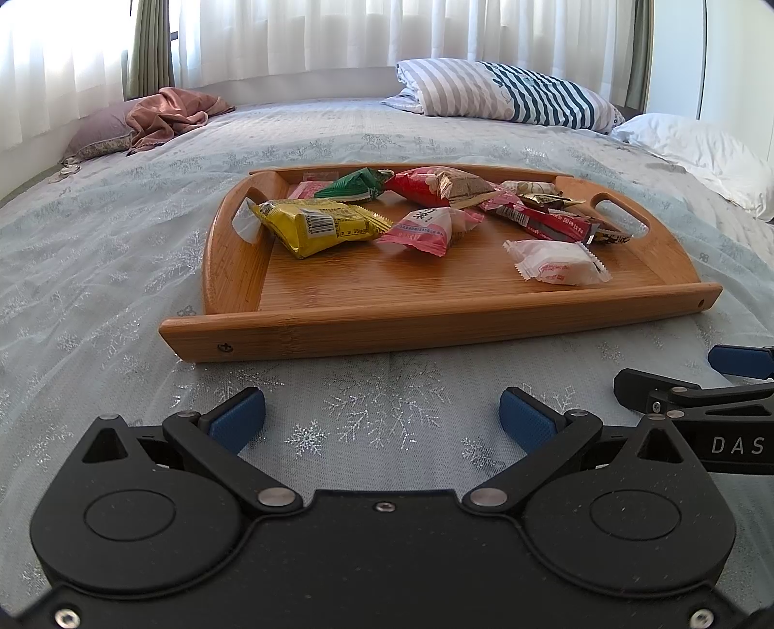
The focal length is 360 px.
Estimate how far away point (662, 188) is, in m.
0.548
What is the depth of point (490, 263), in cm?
23.2
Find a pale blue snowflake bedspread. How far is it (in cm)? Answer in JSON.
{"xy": [100, 252], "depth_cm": 24.0}
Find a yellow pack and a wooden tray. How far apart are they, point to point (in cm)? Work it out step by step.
Yellow pack: pixel (307, 226), depth ≈ 21.6 cm
Wooden tray: pixel (334, 320), depth ≈ 15.3 cm
Offset in the image plane ≈ 6.1 cm
Depth offset = 21.6 − 15.3 = 6.3 cm
Straight-line distance = √(offset in the image plane² + depth offset²) = √(6.1² + 6.3²) = 8.8 cm
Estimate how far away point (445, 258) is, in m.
0.233
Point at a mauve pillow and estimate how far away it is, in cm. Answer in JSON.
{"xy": [103, 134], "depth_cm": 73.7}
